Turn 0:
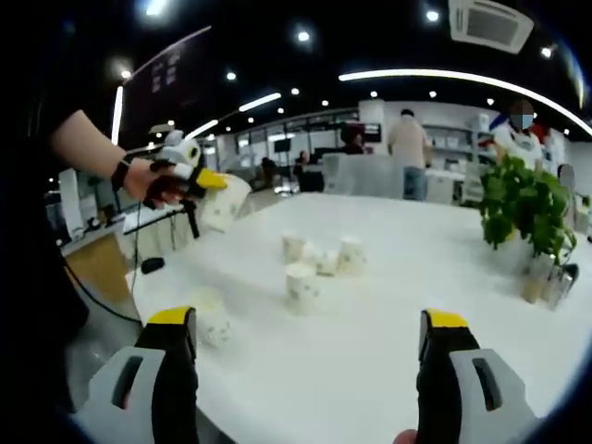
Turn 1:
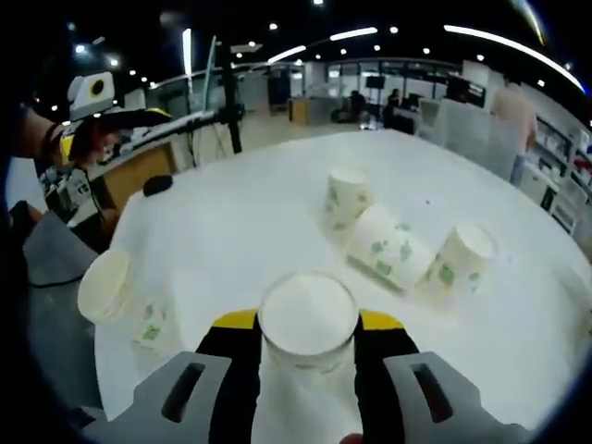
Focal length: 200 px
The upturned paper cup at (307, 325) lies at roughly 3.4 inches from the camera.
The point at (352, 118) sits 176.1 inches from the camera.
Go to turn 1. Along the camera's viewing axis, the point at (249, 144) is 135.4 inches out.
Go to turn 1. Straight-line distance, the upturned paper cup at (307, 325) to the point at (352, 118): 210.4 inches.
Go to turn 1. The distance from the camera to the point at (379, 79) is 127.7 inches.
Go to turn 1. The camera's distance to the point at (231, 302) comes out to 7.2 inches.
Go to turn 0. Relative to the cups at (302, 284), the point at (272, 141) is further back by 192.9 inches.
